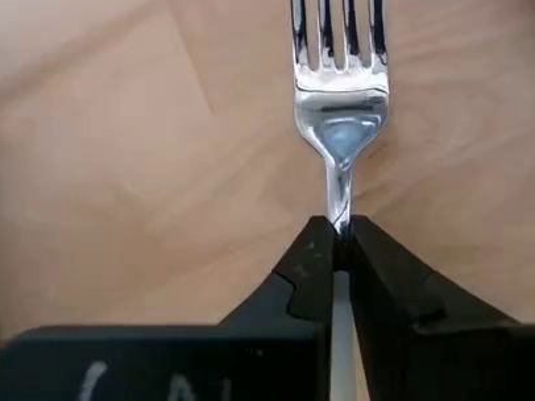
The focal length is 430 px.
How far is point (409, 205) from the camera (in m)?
0.133
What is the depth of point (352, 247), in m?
0.090
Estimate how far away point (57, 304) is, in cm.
16.7
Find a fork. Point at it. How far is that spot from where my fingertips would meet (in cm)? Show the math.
Where the fingertips would meet: pixel (335, 242), depth ≈ 11.0 cm
Fork: pixel (340, 91), depth ≈ 11.7 cm
Ahead = object depth - fingertip depth = 11.7 - 11.0 = 0.7 cm
Right of the fingertips ≈ 0.2 cm
Down from the fingertips ≈ -4.0 cm
Total distance = √(ahead² + right² + down²) = √(0.7² + 0.2² + (-4.0)²) = 4.1 cm
